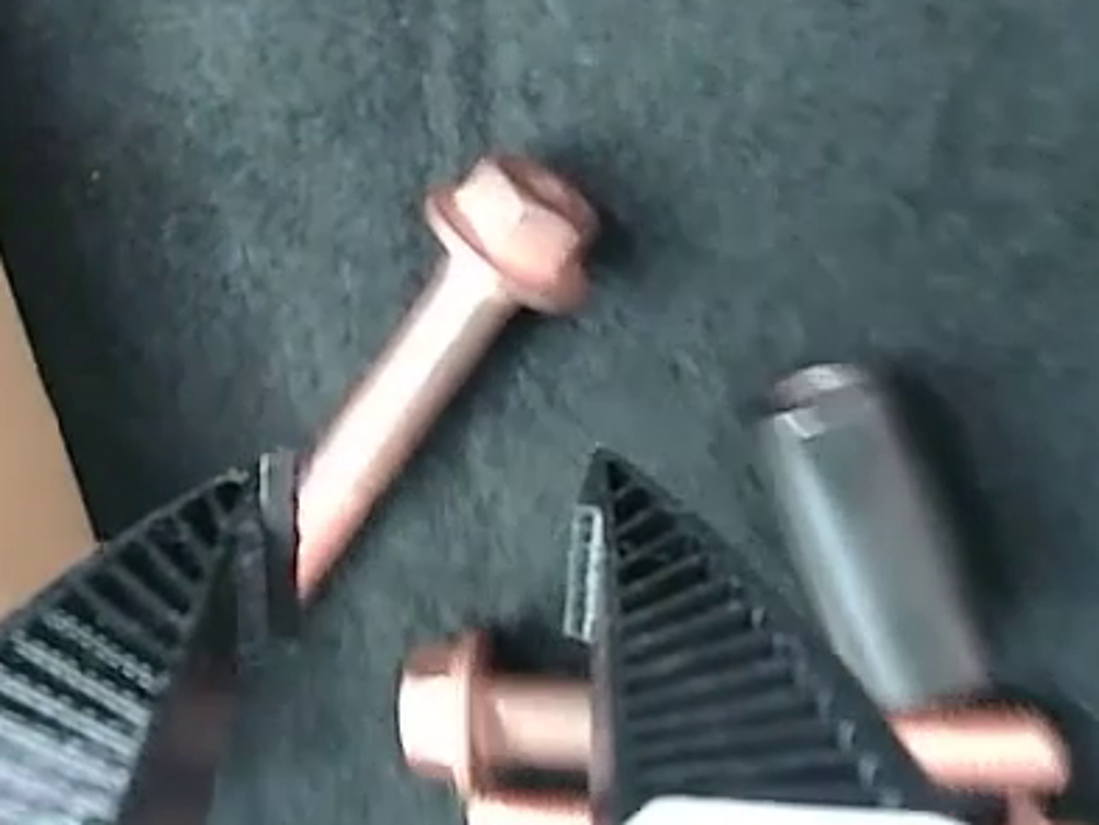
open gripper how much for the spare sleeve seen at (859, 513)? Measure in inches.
0.7 in
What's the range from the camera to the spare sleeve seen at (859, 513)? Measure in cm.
14.0 cm
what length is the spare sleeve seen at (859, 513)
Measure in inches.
1.6 in
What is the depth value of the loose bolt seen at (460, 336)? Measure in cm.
15.0 cm
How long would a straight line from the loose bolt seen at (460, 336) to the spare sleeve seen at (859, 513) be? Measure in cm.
4.8 cm
